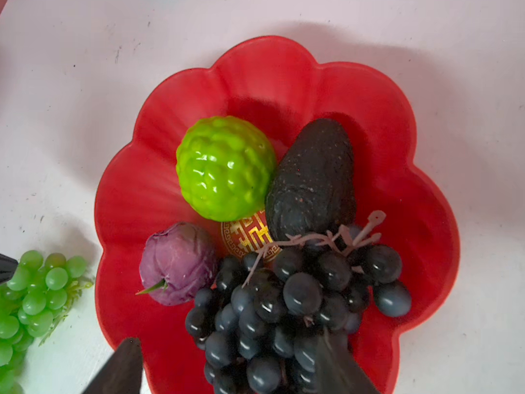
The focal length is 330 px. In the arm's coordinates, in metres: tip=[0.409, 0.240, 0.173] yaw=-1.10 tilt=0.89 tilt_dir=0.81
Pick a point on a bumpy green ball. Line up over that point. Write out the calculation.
Bumpy green ball: pixel (225, 155)
Where the gripper would land: (297, 330)
Gap right in the picture: about -0.046 m
Gap up in the picture: about 0.102 m
Picture right, in the arm's axes = (cos(yaw), sin(yaw)) = (cos(-1.10), sin(-1.10)) = (0.454, -0.891)
Picture up, in the arm's axes = (-sin(yaw), cos(yaw)) = (0.891, 0.454)
Move = gap right * picture right + gap up * picture up = -0.046 * (0.454, -0.891) + 0.102 * (0.891, 0.454) = (0.070, 0.087) m
New position = tip + move = (0.409, 0.240) + (0.070, 0.087) = (0.479, 0.327) m
Distance to move = sqrt(0.070^2 + 0.087^2) = 0.112 m
Lined up to begin with (within 0.02 m)? 0.112 >= 0.02, so no
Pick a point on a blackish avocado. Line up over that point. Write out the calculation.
Blackish avocado: pixel (310, 196)
Where the gripper would land: (297, 330)
Gap right in the picture: about 0.009 m
Gap up in the picture: about 0.071 m
Picture right, in the arm's axes = (cos(yaw), sin(yaw)) = (cos(-1.10), sin(-1.10)) = (0.454, -0.891)
Picture up, in the arm's axes = (-sin(yaw), cos(yaw)) = (0.891, 0.454)
Move = gap right * picture right + gap up * picture up = 0.009 * (0.454, -0.891) + 0.071 * (0.891, 0.454) = (0.067, 0.024) m
New position = tip + move = (0.409, 0.240) + (0.067, 0.024) = (0.476, 0.264) m
Distance to move = sqrt(0.067^2 + 0.024^2) = 0.071 m
Lined up to begin with (within 0.02 m)? 0.071 >= 0.02, so no
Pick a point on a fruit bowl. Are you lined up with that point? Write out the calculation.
Fruit bowl: pixel (264, 84)
Where the gripper would land: (297, 330)
Gap right in the picture: about -0.025 m
Gap up in the picture: about 0.170 m
Picture right, in the arm's axes = (cos(yaw), sin(yaw)) = (cos(-1.10), sin(-1.10)) = (0.454, -0.891)
Picture up, in the arm's axes = (-sin(yaw), cos(yaw)) = (0.891, 0.454)
Move = gap right * picture right + gap up * picture up = -0.025 * (0.454, -0.891) + 0.170 * (0.891, 0.454) = (0.140, 0.099) m
New position = tip + move = (0.409, 0.240) + (0.140, 0.099) = (0.549, 0.339) m
Distance to move = sqrt(0.140^2 + 0.099^2) = 0.171 m
Lined up (within 0.02 m)? 0.171 >= 0.02, so no
